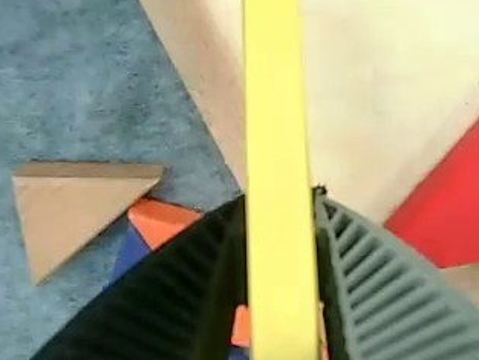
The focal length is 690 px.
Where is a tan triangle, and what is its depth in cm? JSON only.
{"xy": [69, 202], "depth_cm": 16.5}
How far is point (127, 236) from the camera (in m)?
0.174
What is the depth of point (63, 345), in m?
0.090
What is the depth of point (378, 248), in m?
0.110
